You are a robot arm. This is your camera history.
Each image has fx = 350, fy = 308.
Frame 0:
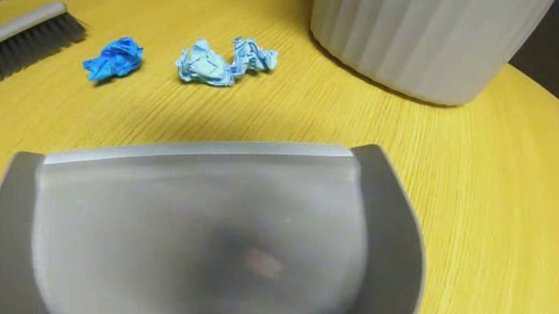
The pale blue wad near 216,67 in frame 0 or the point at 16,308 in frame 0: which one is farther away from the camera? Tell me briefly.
The pale blue wad near 216,67 in frame 0, I'd say.

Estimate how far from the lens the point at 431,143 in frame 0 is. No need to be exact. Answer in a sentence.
The depth is 244 millimeters.

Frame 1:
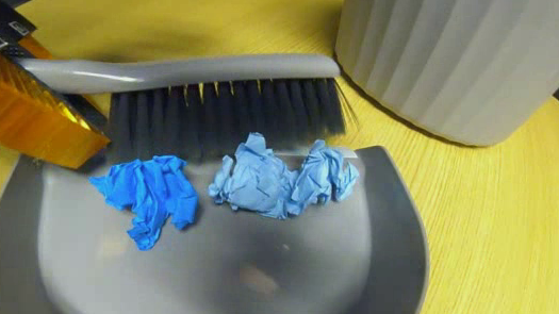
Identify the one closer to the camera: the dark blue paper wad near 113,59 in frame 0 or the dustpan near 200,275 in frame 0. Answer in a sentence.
The dustpan is closest.

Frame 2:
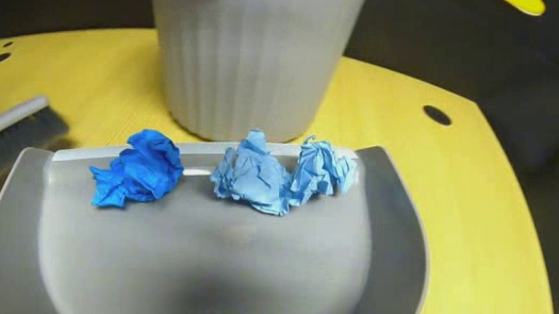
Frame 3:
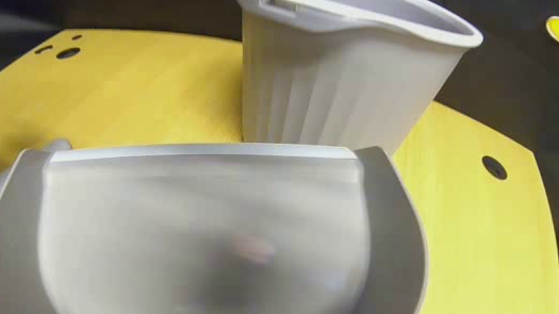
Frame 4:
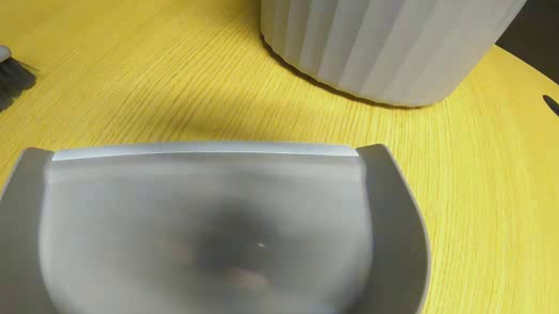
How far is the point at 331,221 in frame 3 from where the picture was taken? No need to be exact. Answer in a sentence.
The camera is 169 millimeters from the point at 331,221 in frame 3.

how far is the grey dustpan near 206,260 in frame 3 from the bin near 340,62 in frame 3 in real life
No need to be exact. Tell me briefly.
188 millimeters or so.

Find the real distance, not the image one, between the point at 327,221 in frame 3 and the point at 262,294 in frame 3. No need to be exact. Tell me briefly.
Approximately 53 millimeters.

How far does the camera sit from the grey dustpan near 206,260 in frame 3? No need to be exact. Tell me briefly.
About 147 millimeters.

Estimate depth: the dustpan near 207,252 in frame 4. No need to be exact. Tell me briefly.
Close to 149 millimeters.

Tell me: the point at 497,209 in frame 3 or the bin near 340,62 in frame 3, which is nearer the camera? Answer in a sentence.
It looks like the bin near 340,62 in frame 3 is nearer.

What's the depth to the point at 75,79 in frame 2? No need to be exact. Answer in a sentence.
It's roughly 356 millimeters from the lens.

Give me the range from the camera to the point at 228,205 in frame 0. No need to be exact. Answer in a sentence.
The camera is 171 millimeters from the point at 228,205 in frame 0.

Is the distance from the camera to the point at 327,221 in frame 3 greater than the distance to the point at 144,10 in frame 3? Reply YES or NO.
NO

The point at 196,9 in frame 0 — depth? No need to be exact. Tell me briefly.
Roughly 348 millimeters.

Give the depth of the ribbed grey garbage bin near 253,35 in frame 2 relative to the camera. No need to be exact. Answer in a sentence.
I'd say 208 millimeters.

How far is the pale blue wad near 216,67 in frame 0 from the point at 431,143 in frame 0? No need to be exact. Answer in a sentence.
It's about 167 millimeters.

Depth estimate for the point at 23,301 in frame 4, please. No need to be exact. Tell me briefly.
Maybe 98 millimeters.

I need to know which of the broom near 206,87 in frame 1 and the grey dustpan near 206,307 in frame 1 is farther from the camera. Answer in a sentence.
The broom sits farther back.

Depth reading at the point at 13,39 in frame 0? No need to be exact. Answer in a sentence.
The point at 13,39 in frame 0 sits about 238 millimeters away.

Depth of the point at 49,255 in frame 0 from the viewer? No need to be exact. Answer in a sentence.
It's 135 millimeters away.

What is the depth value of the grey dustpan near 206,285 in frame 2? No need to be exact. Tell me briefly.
Looks like 144 millimeters.

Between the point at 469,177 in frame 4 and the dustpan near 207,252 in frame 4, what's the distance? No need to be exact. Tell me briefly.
roughly 189 millimeters

